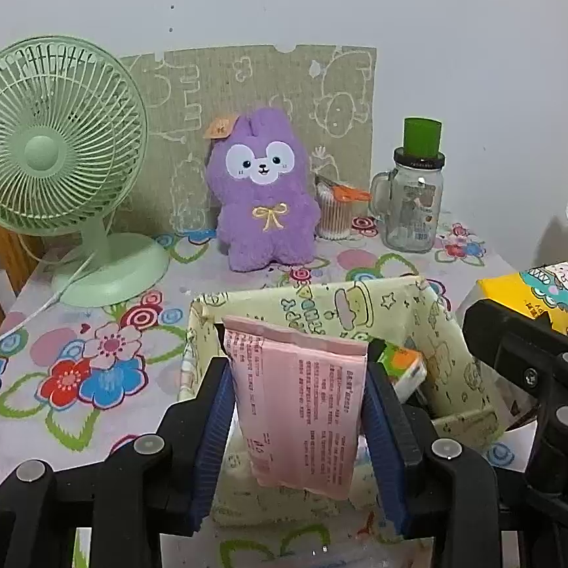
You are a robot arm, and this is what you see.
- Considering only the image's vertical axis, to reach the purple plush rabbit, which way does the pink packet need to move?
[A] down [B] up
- B
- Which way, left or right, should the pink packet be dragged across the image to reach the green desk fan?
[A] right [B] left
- B
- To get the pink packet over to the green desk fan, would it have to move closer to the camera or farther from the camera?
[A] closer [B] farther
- B
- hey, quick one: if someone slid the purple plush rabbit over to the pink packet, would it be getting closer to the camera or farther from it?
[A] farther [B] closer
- B
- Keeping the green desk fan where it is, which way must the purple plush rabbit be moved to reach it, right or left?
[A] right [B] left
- B
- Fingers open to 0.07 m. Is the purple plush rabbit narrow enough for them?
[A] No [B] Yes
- A
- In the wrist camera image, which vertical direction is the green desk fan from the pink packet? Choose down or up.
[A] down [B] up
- B
